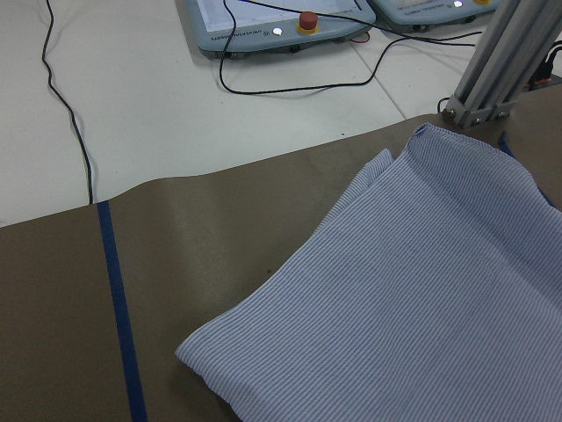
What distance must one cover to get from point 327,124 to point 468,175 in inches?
9.81

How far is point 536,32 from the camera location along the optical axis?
0.349 meters

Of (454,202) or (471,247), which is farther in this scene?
(454,202)

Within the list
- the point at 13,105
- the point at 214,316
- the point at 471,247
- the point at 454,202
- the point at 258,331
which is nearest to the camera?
the point at 258,331

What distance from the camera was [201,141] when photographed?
1.827 ft

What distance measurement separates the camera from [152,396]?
0.287 m

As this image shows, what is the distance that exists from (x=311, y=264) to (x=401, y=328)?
0.282 feet

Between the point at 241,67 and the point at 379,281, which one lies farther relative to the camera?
the point at 241,67

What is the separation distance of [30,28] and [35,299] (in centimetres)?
55.9

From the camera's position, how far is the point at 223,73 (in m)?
0.632

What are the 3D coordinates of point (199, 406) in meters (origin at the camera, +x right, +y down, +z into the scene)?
(-0.057, 0.135, 0.285)

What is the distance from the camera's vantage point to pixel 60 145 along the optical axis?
0.543 meters

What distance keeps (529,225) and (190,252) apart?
0.975ft

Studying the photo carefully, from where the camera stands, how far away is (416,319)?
32.3 centimetres

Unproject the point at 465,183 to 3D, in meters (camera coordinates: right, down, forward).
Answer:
(0.173, -0.028, 0.383)

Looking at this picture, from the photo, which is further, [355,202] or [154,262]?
[355,202]

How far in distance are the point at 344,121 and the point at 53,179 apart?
395 millimetres

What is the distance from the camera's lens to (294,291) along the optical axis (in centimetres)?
31.8

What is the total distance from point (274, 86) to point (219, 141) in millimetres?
137

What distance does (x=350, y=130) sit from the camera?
0.580 meters

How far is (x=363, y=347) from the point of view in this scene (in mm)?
309

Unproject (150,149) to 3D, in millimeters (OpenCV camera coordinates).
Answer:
(-175, -86, 546)

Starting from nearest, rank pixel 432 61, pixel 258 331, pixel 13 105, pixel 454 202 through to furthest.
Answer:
1. pixel 258 331
2. pixel 454 202
3. pixel 13 105
4. pixel 432 61
